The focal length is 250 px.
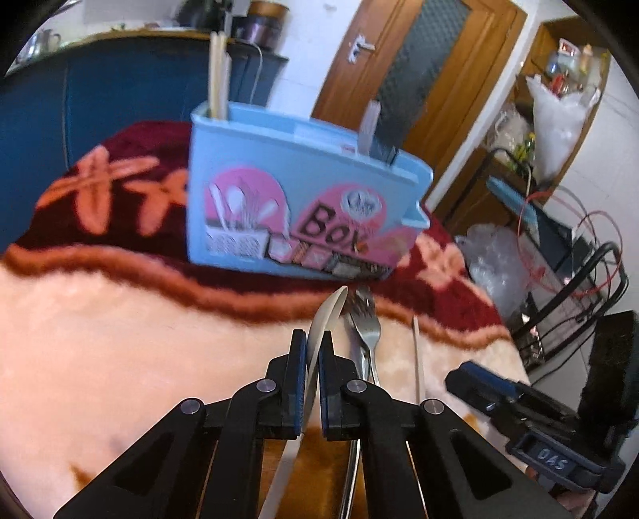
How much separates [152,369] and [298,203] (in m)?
0.129

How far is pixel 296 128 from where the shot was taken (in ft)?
0.533

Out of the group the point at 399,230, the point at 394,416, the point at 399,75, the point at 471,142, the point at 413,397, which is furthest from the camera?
the point at 471,142

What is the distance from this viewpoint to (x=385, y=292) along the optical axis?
0.716 feet

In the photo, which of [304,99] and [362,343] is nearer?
[362,343]

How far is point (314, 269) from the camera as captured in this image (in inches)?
7.60

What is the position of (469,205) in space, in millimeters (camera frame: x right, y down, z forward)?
(528, -231, 699)

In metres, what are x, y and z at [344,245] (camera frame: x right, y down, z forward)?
(0.022, -0.021, 0.180)

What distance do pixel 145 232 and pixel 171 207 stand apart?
0.128ft

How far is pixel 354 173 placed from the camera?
5.30 inches

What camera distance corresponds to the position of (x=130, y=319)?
118 mm

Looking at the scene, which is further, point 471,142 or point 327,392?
point 471,142

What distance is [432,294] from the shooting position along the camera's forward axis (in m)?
0.238

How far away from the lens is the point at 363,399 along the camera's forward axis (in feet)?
0.239

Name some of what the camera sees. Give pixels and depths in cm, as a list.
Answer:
- blue utensil box (296, 200): 14.3 cm
- beige spoon (326, 319): 12.4 cm
- steel fork (366, 323): 16.8 cm
- single chopstick (418, 357): 17.8 cm

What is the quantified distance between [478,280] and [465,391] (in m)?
0.363

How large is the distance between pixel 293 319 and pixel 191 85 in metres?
0.907

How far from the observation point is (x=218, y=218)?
0.145 metres
